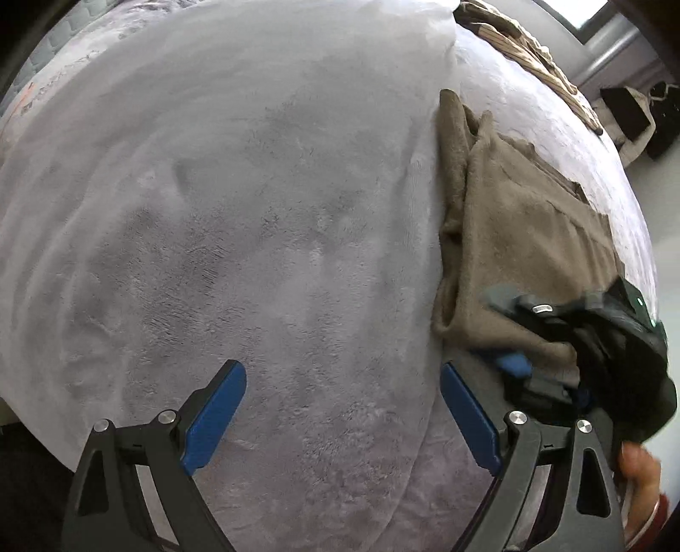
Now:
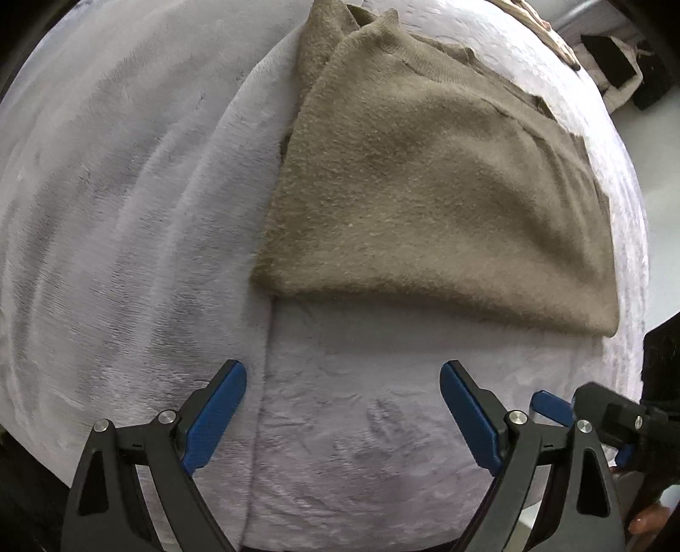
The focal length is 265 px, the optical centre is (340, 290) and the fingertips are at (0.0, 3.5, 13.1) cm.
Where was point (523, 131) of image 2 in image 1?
[570, 224]
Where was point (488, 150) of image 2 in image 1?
[551, 246]
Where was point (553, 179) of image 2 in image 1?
[587, 260]
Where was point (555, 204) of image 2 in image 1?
[588, 281]
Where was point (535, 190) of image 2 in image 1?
[577, 273]
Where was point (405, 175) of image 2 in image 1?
[511, 268]
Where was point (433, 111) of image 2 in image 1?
[521, 216]
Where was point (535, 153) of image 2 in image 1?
[577, 242]
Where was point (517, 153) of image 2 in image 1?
[567, 245]
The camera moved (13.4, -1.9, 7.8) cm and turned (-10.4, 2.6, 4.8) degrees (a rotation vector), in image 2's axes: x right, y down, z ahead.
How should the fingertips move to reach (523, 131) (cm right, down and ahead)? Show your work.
Same point in image 1: (570, 224)
Lens distortion: too large to triangulate
Estimated depth ≈ 17.9 cm
Right of the camera ≈ 18.2 cm
Down from the camera ≈ -15.7 cm
From the fingertips = (right, down, depth) − fingertips = (18.2, -15.7, 17.9) − (0.0, 3.5, 13.1) = (18.2, -19.2, 4.8) cm
Is that point where the fingertips would close? no
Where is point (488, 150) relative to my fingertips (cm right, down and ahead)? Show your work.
Same point in image 1: (551, 246)
Lens distortion: too large to triangulate
Estimated depth ≈ 15.8 cm
Right of the camera ≈ 11.3 cm
Down from the camera ≈ -10.6 cm
From the fingertips = (right, down, depth) − fingertips = (11.3, -10.6, 15.8) − (0.0, 3.5, 13.1) = (11.3, -14.1, 2.7) cm
Is that point where the fingertips would close? no
